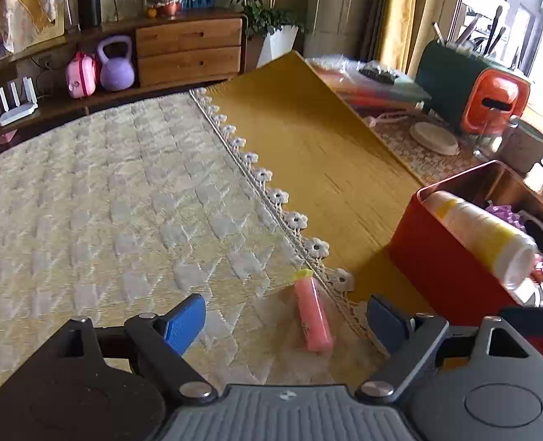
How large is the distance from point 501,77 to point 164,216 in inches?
20.65

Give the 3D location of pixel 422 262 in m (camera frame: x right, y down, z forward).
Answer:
(0.116, 0.032, 0.218)

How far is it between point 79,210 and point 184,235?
119 millimetres

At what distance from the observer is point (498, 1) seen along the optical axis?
1196 mm

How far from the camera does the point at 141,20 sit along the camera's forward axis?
45.59 inches

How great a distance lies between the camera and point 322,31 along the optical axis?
1405 millimetres

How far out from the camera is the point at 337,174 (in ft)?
1.085

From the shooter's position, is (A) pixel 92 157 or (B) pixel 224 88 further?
(B) pixel 224 88

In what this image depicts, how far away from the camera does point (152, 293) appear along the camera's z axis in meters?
0.212

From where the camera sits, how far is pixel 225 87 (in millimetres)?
466

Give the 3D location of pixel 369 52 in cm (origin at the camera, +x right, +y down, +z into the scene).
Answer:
(48.8, -86.2, 136.4)

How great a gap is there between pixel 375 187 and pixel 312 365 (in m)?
0.206

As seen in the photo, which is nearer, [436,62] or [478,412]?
[478,412]

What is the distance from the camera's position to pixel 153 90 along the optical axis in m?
1.278

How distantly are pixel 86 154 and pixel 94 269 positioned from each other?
184 millimetres

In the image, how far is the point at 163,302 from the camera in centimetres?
20.8

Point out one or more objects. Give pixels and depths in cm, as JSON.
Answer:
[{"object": "bottle", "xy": [485, 234], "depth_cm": 17.6}, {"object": "tin box", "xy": [447, 275], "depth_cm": 19.7}, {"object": "small tube", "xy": [313, 315], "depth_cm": 19.5}, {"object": "quilted cloth", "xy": [104, 205], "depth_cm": 27.2}]
